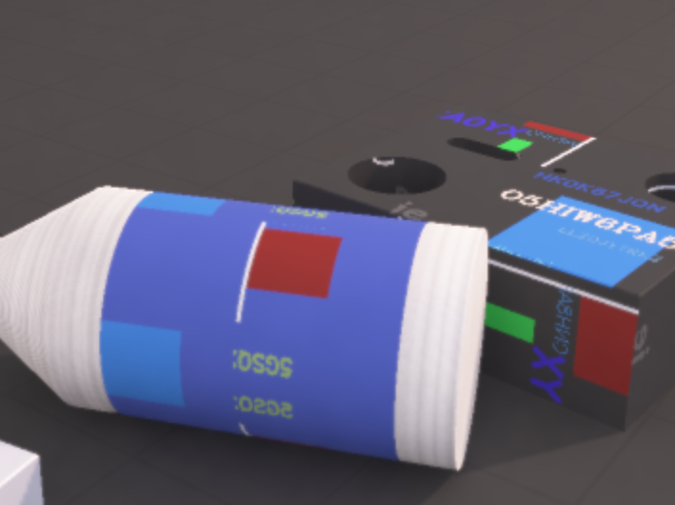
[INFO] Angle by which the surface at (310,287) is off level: 42°
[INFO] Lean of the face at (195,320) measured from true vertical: 26°
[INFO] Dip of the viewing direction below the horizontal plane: 26°
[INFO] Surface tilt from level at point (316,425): 68°
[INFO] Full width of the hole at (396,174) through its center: 3.3 cm
